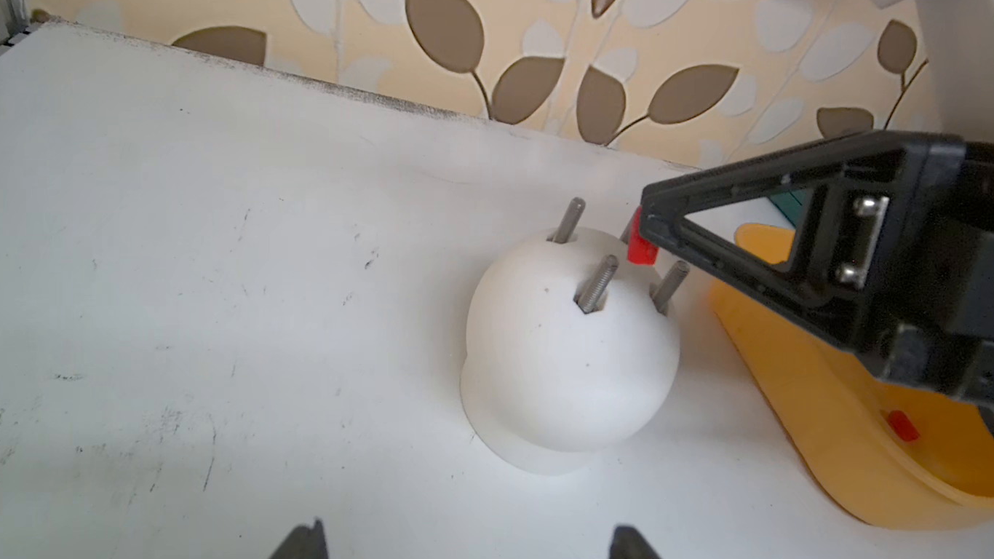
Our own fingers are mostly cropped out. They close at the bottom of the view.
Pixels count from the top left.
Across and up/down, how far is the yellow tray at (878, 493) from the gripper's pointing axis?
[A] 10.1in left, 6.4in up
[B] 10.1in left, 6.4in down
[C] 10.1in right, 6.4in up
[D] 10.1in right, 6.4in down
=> [D]
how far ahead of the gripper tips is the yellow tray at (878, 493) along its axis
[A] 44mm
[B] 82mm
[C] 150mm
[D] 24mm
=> [C]
